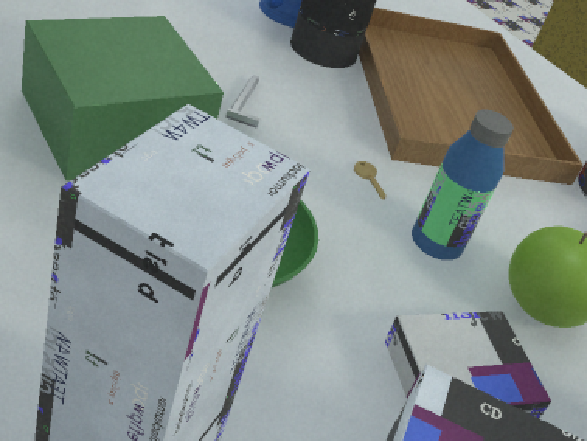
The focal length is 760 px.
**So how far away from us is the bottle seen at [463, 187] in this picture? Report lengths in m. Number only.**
0.567

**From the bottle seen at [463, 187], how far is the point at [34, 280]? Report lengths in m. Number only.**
0.304

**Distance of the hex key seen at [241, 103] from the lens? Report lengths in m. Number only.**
0.696

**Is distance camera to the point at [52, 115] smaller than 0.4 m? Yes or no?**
no

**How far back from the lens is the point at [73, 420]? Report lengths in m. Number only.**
0.353

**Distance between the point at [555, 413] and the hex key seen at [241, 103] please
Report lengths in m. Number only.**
0.371

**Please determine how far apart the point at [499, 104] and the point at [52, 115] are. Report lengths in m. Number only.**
0.482

